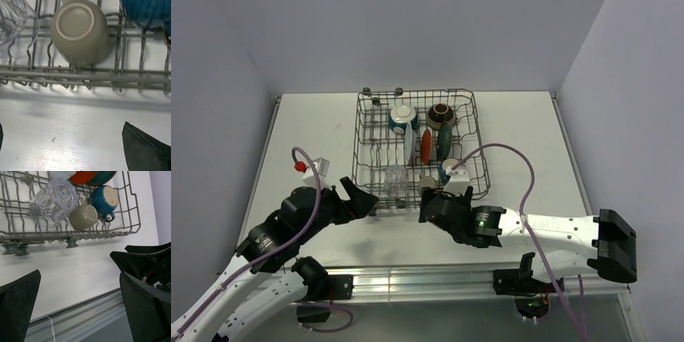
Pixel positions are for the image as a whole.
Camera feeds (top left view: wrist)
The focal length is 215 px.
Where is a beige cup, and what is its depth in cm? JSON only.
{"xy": [80, 30], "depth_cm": 21.4}
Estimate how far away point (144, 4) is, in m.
0.20
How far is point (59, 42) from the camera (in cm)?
22.5
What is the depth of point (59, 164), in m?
0.28
